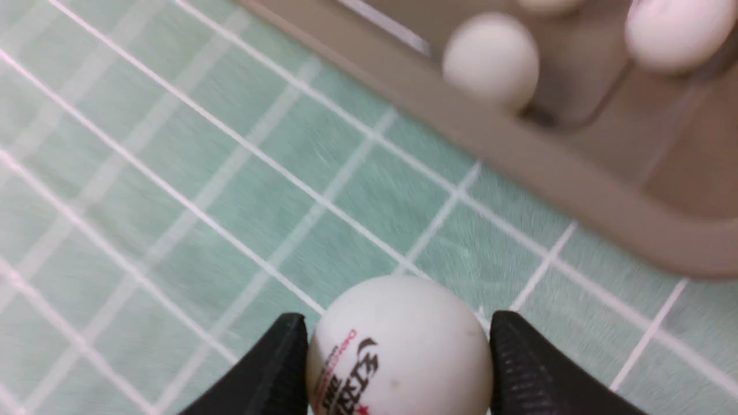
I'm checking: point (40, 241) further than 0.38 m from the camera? No
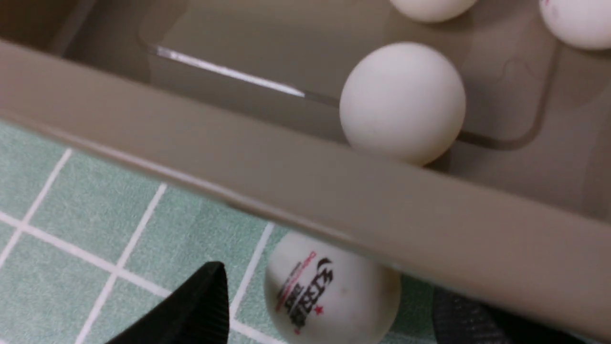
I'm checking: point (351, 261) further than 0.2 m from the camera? No
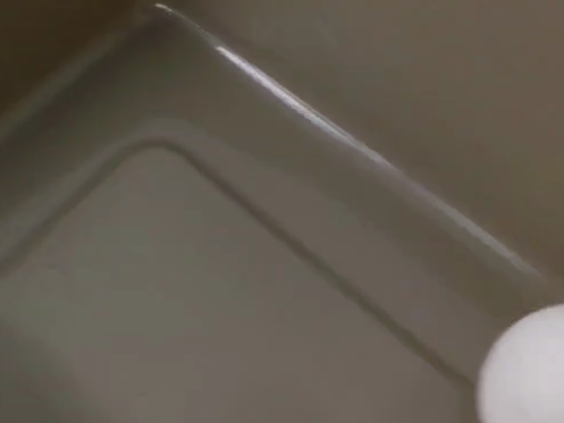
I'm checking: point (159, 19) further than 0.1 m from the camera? Yes
